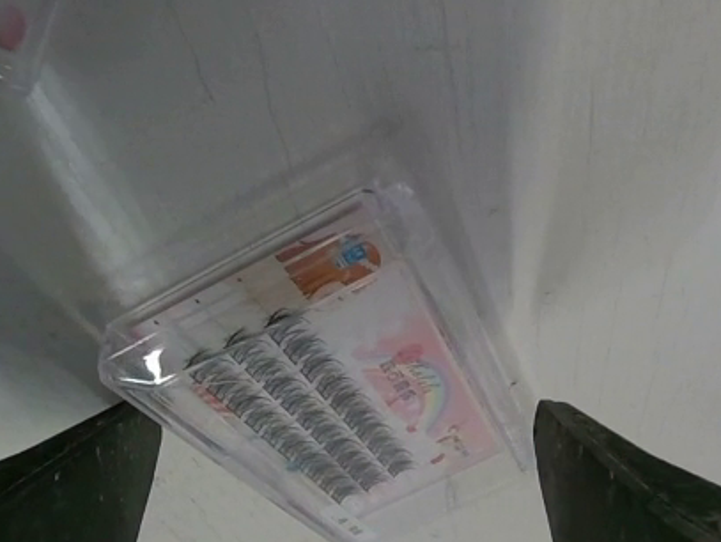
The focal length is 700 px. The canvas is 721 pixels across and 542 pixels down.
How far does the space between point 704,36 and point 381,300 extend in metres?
0.075

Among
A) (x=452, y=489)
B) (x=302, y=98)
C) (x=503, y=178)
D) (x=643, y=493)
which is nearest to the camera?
(x=643, y=493)

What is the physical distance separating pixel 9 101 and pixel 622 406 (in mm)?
182

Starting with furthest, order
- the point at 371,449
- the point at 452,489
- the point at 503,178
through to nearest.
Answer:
the point at 452,489
the point at 371,449
the point at 503,178

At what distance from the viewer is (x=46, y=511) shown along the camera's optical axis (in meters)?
0.098

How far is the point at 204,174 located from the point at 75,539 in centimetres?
6.1

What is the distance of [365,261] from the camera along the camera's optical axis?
0.445 feet

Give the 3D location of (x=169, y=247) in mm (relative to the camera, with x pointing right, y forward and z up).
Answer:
(-33, 121, 4)

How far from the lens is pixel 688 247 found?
0.162 meters

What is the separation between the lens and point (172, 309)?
13.0 centimetres

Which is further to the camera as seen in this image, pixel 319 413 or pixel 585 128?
pixel 319 413

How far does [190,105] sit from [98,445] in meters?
0.059

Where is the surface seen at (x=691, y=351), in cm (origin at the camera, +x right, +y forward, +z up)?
(9.6, 19.8, -2.3)

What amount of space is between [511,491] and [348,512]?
2.33 inches

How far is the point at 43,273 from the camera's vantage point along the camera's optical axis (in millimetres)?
117

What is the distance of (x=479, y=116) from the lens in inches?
4.75

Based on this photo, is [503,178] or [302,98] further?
[503,178]

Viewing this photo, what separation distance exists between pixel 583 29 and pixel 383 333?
0.072 m

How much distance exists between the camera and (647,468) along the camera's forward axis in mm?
97

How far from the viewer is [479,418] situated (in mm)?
190

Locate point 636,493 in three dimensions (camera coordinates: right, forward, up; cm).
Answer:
(3.6, 8.8, -2.9)

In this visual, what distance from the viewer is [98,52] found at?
3.77 inches

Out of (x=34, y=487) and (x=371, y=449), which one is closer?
(x=34, y=487)
